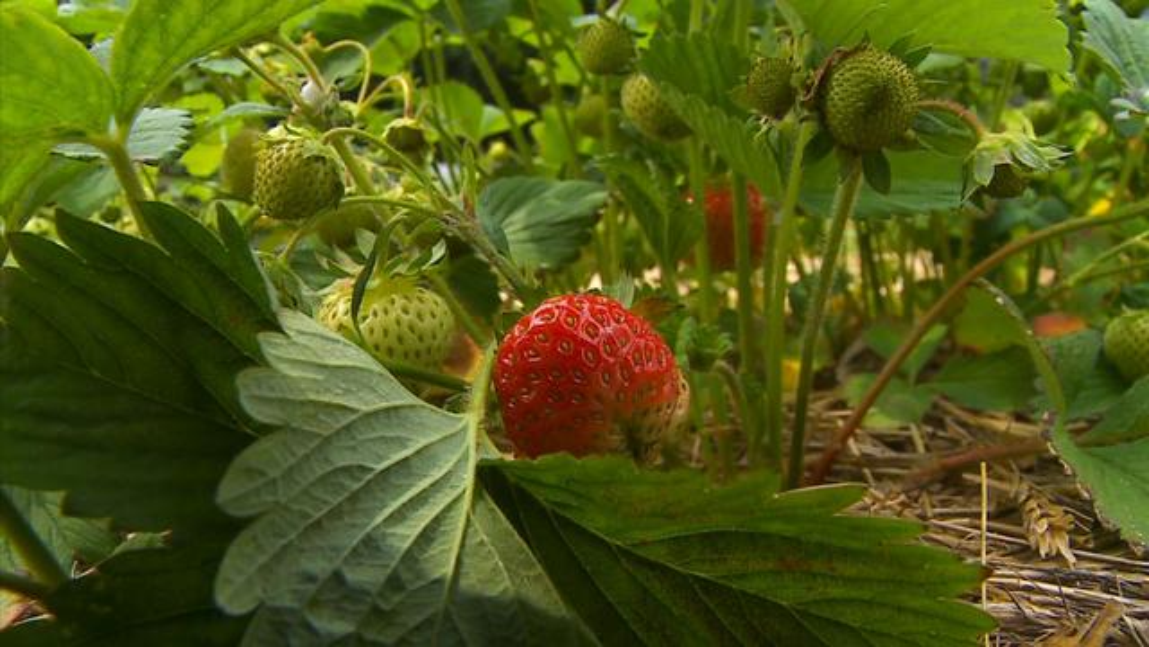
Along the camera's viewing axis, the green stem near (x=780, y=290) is 0.417 m out.
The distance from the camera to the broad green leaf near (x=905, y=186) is 0.447 m.
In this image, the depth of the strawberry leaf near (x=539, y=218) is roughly 0.444 m.
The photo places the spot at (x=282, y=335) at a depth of 0.298 m.
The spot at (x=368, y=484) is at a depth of 0.288 m.
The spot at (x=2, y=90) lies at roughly 0.291 m from the camera.
